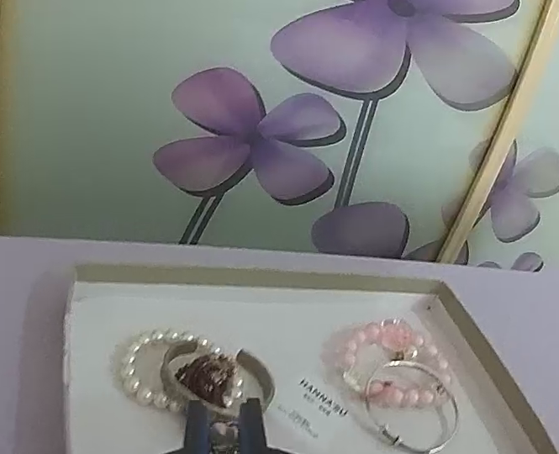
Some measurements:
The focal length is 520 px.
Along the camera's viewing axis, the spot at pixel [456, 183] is 36 inches out.
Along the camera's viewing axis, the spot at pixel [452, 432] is 12 inches out.
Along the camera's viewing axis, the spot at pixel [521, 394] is 13 inches out.
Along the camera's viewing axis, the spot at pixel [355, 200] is 34 inches out.
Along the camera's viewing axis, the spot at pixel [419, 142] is 33 inches out.
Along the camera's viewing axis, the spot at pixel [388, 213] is 35 inches out.
